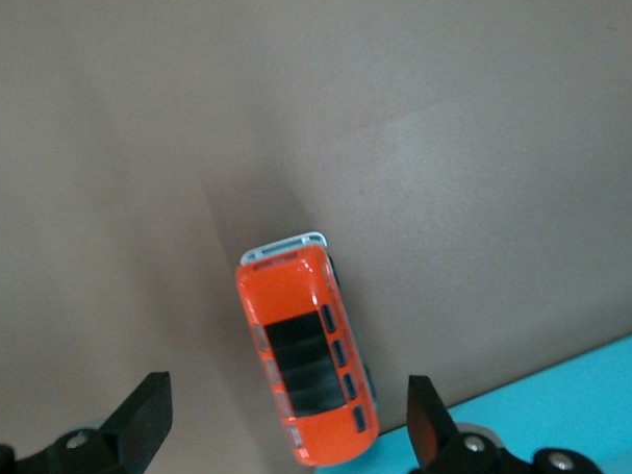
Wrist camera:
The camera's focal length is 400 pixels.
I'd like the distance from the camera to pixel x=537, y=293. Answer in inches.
Close to 9.4 inches.
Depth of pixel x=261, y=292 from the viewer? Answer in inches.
Depth: 7.6 inches.
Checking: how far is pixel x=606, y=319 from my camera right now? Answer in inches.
Roughly 9.5 inches.
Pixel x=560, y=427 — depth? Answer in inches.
7.3 inches from the camera.
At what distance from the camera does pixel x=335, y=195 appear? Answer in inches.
Depth: 9.3 inches.
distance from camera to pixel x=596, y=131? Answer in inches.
Looks like 9.0 inches.
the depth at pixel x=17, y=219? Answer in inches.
Close to 9.6 inches.
